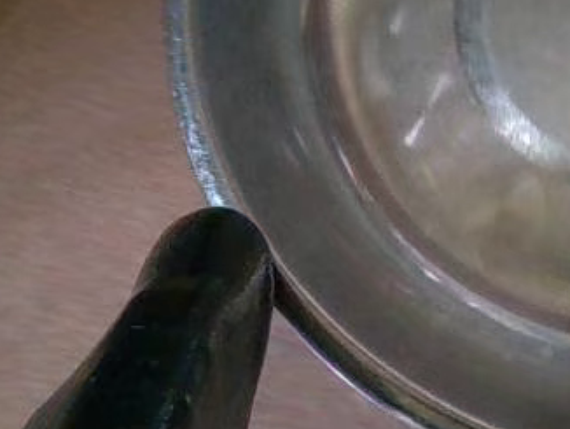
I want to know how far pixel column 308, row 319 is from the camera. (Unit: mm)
107 mm

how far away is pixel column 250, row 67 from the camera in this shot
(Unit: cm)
13.0 cm

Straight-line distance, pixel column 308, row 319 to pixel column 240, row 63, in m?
0.050 m

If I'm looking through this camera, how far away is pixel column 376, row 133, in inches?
5.1 in

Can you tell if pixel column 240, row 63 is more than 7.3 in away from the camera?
No

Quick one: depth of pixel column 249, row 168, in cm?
12.2 cm

